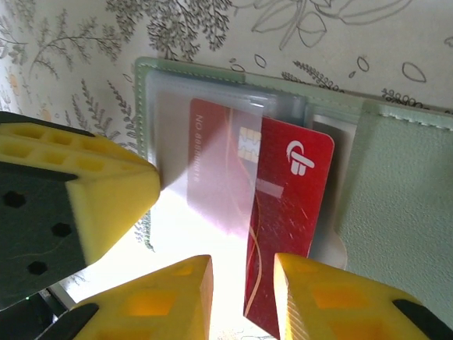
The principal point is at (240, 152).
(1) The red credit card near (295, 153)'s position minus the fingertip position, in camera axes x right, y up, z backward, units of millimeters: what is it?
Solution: [15, 35, 2]
